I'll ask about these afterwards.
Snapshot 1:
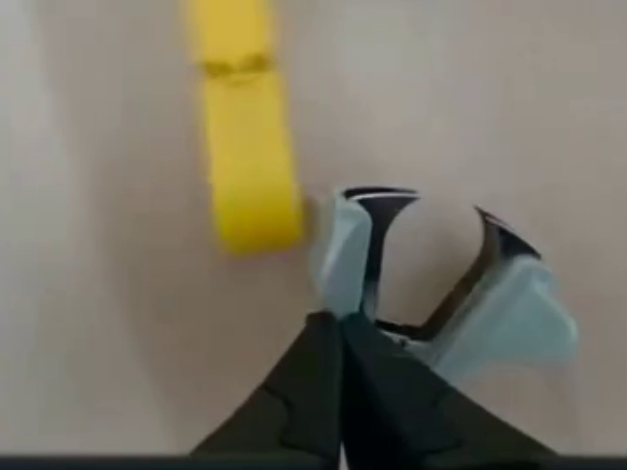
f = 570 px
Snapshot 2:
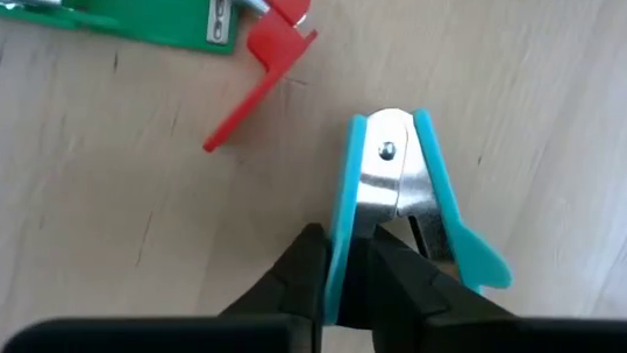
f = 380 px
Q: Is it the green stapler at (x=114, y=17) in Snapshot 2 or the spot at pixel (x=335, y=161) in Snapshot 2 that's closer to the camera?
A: the green stapler at (x=114, y=17) in Snapshot 2
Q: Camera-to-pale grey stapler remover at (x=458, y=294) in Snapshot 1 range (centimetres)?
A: 12.9 centimeters
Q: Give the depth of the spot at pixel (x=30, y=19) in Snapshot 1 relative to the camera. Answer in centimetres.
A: 12.4 centimeters
